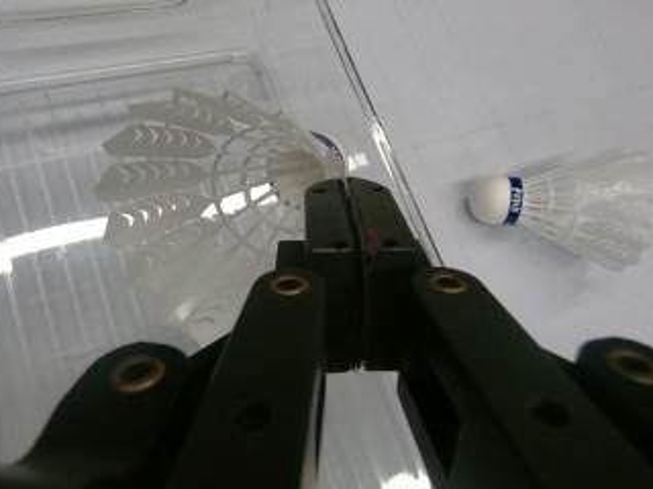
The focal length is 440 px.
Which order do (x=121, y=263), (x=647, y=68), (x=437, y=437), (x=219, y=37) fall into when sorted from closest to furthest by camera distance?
1. (x=437, y=437)
2. (x=121, y=263)
3. (x=219, y=37)
4. (x=647, y=68)

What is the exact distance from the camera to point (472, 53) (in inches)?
10.88

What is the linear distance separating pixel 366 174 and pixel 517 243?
92mm

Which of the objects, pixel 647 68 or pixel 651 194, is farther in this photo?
pixel 647 68

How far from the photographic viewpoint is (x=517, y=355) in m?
0.06

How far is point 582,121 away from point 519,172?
7.0cm

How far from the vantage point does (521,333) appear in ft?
0.21

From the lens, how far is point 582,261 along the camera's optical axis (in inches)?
9.86

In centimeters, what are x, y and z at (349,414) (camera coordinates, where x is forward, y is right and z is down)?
(19.1, 1.0, 7.4)

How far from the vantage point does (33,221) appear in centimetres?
18.0

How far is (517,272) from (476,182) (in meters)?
0.05

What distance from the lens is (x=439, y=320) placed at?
0.07 meters

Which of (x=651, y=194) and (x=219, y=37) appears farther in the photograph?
(x=219, y=37)

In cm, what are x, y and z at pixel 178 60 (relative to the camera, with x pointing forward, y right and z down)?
(22.0, -7.4, -9.3)

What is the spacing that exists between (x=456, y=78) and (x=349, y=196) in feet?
0.61

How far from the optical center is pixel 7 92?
192mm

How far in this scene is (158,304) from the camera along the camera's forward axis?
18.1 centimetres

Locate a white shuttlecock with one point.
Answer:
(194, 192)
